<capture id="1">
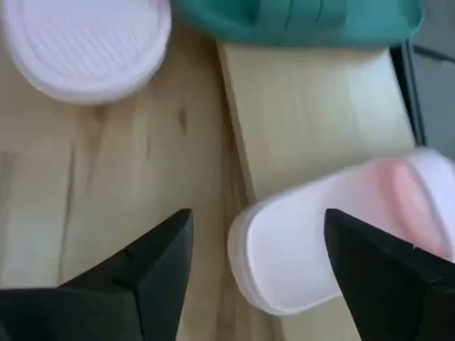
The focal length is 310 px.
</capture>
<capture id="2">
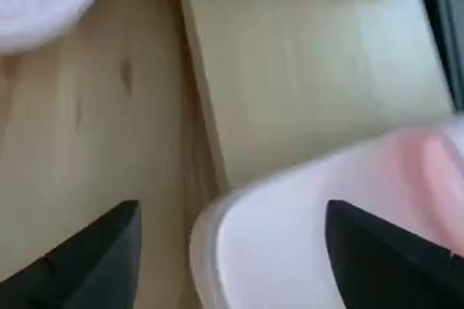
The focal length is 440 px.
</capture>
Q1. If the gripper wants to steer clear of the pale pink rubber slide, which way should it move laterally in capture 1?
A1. Left

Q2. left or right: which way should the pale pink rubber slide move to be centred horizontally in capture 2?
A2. Left

